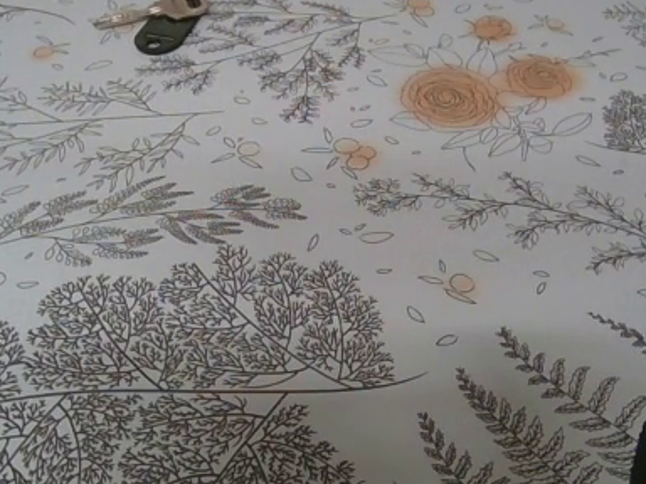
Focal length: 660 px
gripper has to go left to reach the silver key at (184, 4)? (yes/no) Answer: Yes
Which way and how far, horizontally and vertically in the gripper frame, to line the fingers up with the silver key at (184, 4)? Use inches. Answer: 2.2 inches left / 1.1 inches up
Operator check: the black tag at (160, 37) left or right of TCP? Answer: Left
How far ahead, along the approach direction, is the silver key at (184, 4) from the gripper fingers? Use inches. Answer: Approx. 10.0 inches
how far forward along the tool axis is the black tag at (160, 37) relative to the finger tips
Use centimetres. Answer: Approx. 23.2 centimetres
